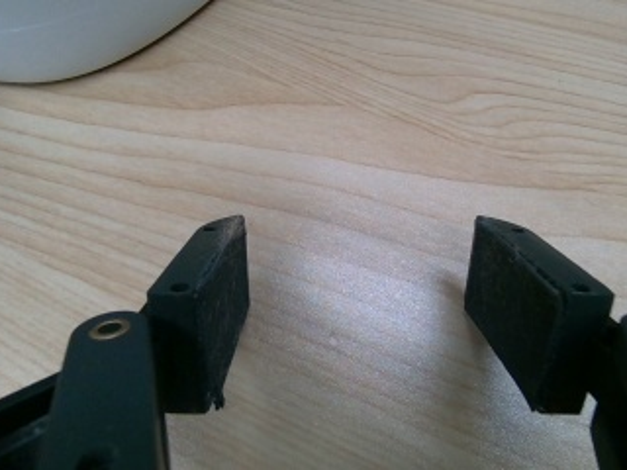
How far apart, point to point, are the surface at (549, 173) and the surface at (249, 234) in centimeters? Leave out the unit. 9.1
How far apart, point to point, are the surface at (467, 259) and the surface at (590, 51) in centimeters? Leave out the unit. 10.3
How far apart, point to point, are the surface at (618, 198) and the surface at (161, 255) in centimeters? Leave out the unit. 13.0
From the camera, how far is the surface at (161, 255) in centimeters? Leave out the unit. 11.5
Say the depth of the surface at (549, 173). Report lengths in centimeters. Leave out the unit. 12.6
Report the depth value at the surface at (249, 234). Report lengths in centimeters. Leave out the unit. 11.7
